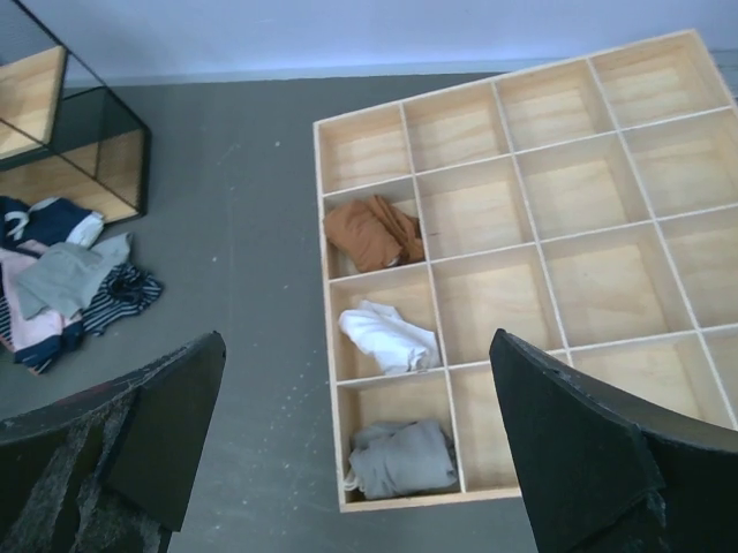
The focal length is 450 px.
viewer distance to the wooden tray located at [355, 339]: 18.6 inches
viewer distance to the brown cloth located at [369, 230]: 18.9 inches
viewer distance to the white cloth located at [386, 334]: 18.0 inches
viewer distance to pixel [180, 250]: 23.9 inches
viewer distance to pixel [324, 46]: 25.4 inches
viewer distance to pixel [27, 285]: 23.3 inches
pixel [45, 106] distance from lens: 20.5 inches
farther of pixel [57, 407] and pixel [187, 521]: pixel [187, 521]
